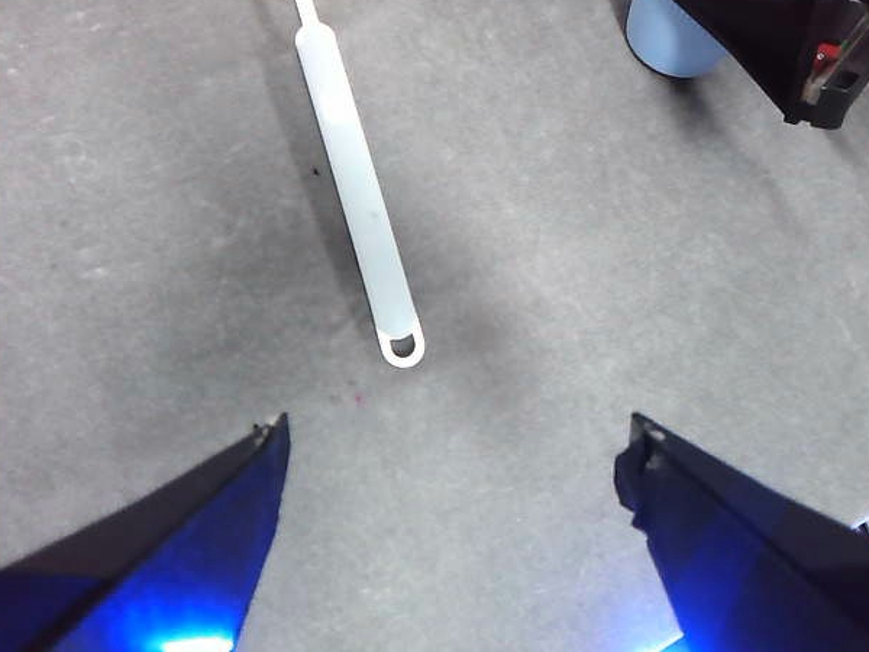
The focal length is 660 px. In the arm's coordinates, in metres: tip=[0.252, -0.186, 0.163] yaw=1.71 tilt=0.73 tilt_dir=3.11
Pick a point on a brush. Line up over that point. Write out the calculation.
Brush: at (354, 174)
Going straight down, the gripper lands at: (404, 497)
Gap right in the picture ≈ -0.028 m
Gap up in the picture ≈ 0.138 m
Picture right, in the arm's axes = (cos(yaw), sin(yaw)) = (cos(1.71), sin(1.71)) = (-0.139, 0.990)
Picture up, in the arm's axes = (-sin(yaw), cos(yaw)) = (-0.990, -0.139)
Move = gap right * picture right + gap up * picture up = -0.028 * (-0.139, 0.990) + 0.138 * (-0.990, -0.139) = (-0.133, -0.047) m
Goal = tip + move = (0.252, -0.186) + (-0.133, -0.047) = (0.119, -0.233) m
Length of the move = sqrt((-0.133)^2 + (-0.047)^2) = 0.141 m
Lined up to begin with (within 0.02 m)? 0.141 >= 0.02, so no
